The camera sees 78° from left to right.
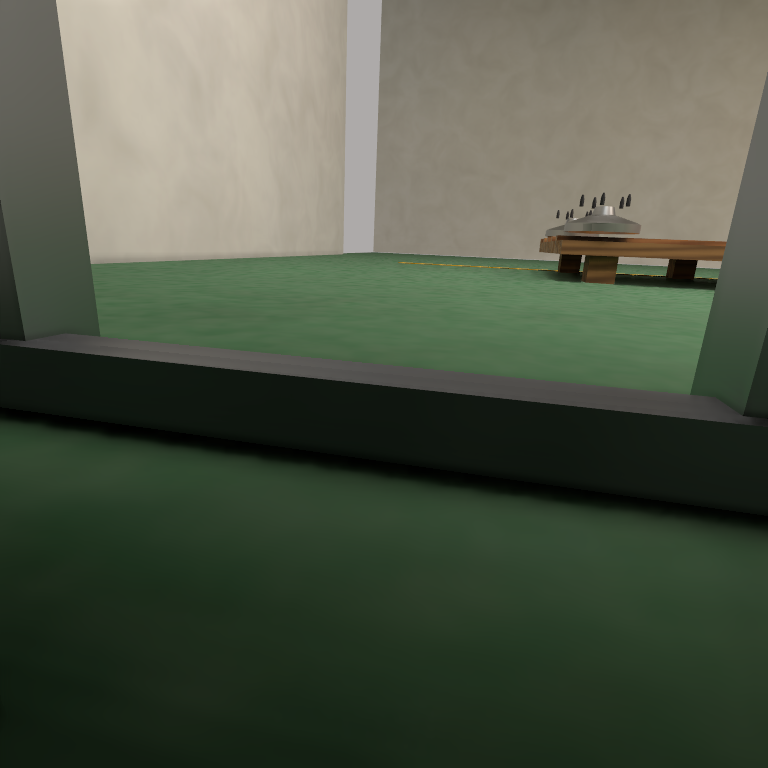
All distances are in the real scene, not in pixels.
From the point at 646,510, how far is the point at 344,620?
0.583ft

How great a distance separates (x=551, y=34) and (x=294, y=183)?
4.691m

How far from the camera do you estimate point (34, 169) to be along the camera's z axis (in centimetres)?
34.8

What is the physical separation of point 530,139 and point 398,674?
7.423 m

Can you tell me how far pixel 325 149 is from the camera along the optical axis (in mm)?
4299

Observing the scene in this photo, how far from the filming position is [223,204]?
9.240 ft

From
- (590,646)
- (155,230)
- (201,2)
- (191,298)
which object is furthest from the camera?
(201,2)

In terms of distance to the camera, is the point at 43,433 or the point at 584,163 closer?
the point at 43,433

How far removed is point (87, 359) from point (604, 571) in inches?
13.46

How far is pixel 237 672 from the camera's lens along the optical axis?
0.149 meters

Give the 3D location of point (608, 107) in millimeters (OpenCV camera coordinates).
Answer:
(2924, -3602, 6124)

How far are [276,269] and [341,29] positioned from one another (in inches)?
141.53

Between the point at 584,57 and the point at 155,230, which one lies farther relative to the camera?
the point at 584,57

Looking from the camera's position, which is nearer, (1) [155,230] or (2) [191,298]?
(2) [191,298]

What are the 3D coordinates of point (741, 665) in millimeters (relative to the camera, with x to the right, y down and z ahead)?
(121, 96, 160)

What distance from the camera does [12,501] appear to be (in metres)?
0.237

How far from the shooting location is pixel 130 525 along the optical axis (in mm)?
221

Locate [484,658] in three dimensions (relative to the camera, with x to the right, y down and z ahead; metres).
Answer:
(0.034, 0.092, 0.158)

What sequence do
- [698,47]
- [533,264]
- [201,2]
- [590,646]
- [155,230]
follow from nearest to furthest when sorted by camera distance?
[590,646]
[155,230]
[201,2]
[533,264]
[698,47]

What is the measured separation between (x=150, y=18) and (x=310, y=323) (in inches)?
88.17

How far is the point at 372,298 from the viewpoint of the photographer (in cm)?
116.7

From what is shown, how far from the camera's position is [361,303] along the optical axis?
1.062m

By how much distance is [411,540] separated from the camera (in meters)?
0.219
